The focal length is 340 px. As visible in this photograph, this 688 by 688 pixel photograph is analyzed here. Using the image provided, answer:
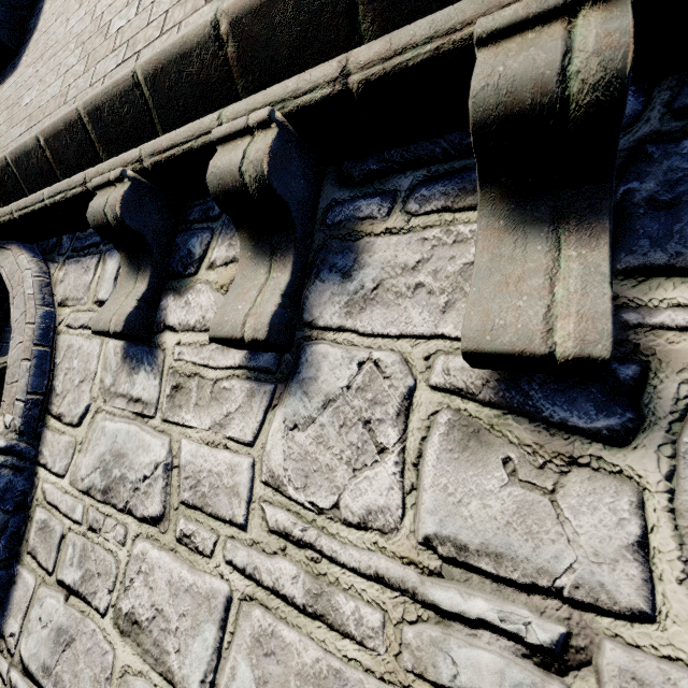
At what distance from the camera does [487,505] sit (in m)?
0.93

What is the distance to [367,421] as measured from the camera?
1.15 m

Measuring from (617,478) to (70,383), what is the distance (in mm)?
2819

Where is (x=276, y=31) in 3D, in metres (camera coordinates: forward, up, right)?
(1.30, 1.18, -0.25)

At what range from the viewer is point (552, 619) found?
0.81 m

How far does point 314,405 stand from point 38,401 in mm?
2190

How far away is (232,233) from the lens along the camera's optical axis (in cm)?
173

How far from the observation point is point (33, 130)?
102 inches

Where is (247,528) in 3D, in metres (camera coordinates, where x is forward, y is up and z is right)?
(1.30, -0.70, -0.36)

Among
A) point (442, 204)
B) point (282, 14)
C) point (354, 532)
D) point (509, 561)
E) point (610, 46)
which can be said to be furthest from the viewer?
point (282, 14)

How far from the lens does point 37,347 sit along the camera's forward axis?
238cm

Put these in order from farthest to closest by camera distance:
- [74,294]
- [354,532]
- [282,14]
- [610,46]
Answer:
[74,294] → [282,14] → [354,532] → [610,46]

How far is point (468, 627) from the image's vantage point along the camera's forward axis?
889 millimetres

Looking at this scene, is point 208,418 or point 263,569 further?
point 208,418

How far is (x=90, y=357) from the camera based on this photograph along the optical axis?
85.9 inches

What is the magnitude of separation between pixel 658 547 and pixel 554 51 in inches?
44.0

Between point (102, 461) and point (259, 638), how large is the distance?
129 centimetres

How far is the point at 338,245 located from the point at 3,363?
4.26 meters

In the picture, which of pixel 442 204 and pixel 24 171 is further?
pixel 24 171

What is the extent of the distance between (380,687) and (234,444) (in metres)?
0.90

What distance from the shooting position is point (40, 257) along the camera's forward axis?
2.93 metres

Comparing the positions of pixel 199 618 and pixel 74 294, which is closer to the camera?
pixel 199 618

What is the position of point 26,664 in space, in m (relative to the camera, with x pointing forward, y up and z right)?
(1.81, -1.69, -1.67)
